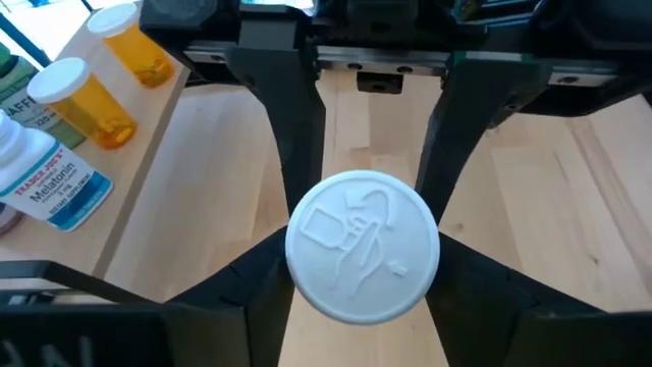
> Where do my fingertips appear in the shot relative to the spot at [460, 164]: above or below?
below
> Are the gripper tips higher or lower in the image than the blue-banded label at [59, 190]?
lower
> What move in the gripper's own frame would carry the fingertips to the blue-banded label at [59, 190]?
0.195 m to the left, then 0.023 m down, then 0.112 m forward
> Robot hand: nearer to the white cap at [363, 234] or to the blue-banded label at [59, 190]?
the white cap
